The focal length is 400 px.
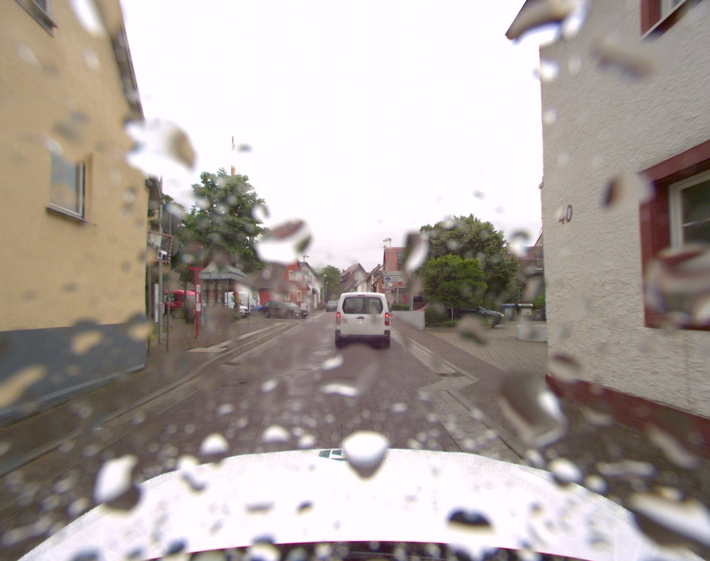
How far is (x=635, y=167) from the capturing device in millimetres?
4408

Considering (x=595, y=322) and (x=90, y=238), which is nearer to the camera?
(x=595, y=322)

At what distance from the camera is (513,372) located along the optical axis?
320 inches

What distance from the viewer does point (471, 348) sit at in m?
12.3

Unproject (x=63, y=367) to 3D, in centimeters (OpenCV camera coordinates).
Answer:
(-432, 127, 584)

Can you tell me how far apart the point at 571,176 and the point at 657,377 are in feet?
9.23

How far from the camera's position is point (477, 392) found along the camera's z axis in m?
6.59

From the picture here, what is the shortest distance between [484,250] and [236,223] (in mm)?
23380

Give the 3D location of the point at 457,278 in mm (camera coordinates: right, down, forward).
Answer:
(5057, -61, 20178)

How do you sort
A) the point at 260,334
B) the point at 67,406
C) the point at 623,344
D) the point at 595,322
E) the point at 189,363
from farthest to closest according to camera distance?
the point at 260,334 > the point at 189,363 > the point at 67,406 > the point at 595,322 > the point at 623,344

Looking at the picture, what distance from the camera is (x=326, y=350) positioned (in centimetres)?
1236

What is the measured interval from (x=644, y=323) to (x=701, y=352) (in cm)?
72

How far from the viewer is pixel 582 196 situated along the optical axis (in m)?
5.36

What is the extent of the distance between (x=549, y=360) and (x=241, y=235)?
19.6 meters

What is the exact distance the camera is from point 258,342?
46.8ft

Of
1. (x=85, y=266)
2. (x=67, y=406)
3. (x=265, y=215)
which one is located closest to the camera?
(x=67, y=406)

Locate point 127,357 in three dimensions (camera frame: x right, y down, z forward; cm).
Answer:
(-446, 149, 775)

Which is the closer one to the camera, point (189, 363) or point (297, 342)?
point (189, 363)

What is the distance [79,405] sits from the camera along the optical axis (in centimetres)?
580

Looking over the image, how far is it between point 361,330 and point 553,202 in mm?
7362

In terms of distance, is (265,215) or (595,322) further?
(265,215)

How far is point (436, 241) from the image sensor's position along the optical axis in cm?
3497

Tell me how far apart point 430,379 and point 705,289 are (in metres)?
4.54
